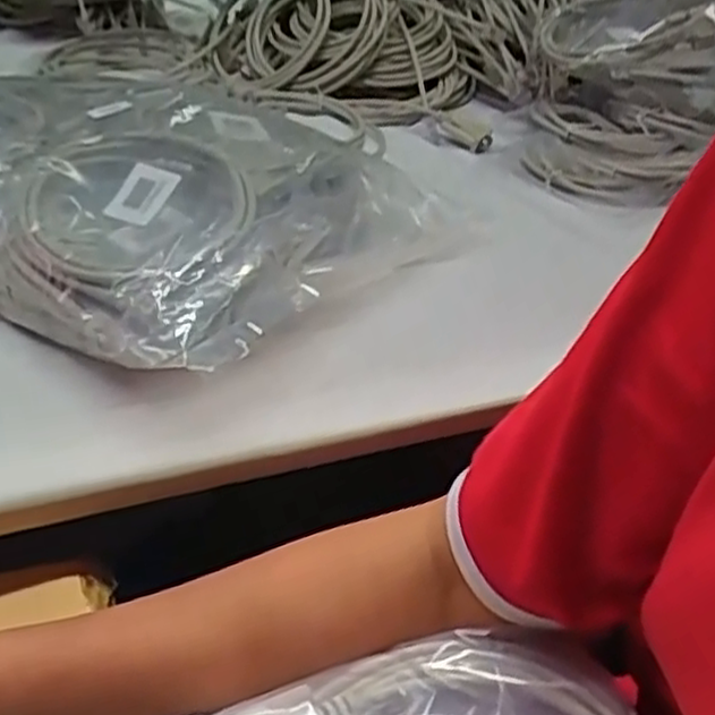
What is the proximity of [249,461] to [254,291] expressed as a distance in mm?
91

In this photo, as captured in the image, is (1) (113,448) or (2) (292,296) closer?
(1) (113,448)

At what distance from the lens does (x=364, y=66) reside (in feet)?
2.557

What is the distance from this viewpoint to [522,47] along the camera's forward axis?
2.717 feet

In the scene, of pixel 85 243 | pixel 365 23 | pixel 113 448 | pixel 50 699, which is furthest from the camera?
pixel 365 23

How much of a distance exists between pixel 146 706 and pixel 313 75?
632mm

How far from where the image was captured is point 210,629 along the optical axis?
296 mm

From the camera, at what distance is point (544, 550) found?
276mm

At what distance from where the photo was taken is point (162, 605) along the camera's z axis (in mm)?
305

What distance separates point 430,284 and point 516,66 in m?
0.389

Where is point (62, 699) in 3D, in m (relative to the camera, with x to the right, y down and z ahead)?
(-0.097, 0.113, 0.274)

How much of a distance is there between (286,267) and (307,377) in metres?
0.061

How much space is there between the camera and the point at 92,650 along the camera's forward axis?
282 millimetres

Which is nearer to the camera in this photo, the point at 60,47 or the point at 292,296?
the point at 292,296

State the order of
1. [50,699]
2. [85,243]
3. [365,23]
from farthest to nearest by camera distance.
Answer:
[365,23]
[85,243]
[50,699]

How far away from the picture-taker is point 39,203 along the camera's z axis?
0.453 m

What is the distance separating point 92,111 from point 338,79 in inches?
12.56

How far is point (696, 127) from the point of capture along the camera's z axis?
682mm

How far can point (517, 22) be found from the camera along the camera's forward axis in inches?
33.38

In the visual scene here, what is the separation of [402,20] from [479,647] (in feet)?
2.162

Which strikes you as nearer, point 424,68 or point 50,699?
point 50,699

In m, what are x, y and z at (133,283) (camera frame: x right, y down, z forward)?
(-0.109, -0.036, 0.405)

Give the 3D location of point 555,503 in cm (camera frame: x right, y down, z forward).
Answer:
(6.4, 4.7, 27.1)
